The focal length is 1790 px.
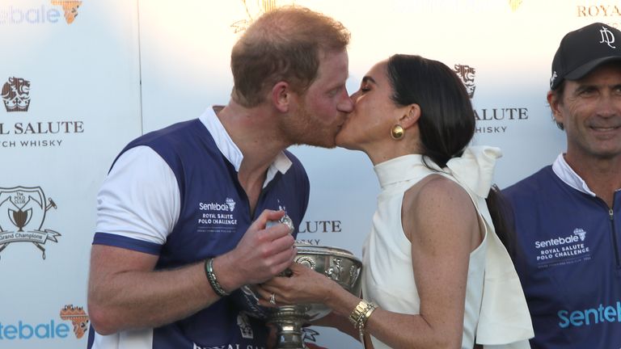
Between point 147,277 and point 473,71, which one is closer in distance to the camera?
point 147,277

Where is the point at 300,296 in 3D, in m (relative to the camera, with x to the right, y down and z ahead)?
(-0.03, 0.35, 5.20)

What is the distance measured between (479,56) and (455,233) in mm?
2110

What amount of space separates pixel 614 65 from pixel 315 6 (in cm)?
118

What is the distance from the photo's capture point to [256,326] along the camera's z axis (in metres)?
5.95

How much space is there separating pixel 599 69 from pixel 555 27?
39cm

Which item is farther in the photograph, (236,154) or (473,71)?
(473,71)

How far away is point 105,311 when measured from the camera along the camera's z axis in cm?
525

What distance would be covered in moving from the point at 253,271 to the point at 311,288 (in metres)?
0.21

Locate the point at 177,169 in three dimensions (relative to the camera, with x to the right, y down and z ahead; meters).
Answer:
(-0.41, -0.02, 5.54)

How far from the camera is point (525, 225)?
6.81 meters

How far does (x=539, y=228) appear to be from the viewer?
268 inches

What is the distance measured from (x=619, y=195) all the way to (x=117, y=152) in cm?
195

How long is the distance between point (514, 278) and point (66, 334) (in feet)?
7.06

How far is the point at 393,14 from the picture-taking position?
7.09 m

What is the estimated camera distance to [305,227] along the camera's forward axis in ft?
23.5

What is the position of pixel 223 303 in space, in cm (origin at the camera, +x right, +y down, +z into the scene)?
(-28, 41, 574)

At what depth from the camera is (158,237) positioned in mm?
5383

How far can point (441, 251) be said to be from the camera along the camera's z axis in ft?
16.9

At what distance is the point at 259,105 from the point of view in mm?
5957
